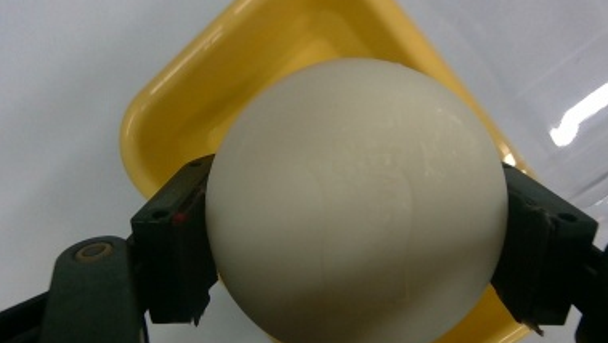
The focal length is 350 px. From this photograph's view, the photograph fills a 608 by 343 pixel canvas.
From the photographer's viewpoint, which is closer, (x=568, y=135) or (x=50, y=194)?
(x=568, y=135)

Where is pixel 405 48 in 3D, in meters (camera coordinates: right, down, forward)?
(0.028, -0.034, 0.096)

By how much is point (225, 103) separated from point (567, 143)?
12.8 centimetres

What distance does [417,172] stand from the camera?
68 millimetres

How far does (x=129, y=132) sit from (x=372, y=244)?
0.080m

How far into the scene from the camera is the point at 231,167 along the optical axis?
7.5cm

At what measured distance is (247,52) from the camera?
111 mm

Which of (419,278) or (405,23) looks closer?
(419,278)

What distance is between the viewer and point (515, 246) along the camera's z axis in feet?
0.244

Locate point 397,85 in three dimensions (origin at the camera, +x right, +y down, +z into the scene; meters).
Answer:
(0.019, -0.017, 0.070)

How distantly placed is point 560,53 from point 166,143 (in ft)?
0.474

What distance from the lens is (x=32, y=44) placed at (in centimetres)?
14.4

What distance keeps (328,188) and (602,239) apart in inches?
5.11

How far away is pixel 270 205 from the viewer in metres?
0.071

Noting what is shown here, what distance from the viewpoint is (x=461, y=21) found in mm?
124

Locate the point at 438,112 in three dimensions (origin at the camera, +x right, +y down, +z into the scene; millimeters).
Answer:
(27, -12, 69)

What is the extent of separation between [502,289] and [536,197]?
0.076ft

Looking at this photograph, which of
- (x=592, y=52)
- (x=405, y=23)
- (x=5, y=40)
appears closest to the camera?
(x=405, y=23)

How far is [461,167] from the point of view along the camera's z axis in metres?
0.070

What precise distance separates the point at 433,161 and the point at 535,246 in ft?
0.088

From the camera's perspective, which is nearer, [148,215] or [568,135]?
[148,215]

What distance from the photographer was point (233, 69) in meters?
0.114

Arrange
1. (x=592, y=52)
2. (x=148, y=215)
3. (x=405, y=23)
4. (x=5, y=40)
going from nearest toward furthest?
1. (x=148, y=215)
2. (x=405, y=23)
3. (x=592, y=52)
4. (x=5, y=40)
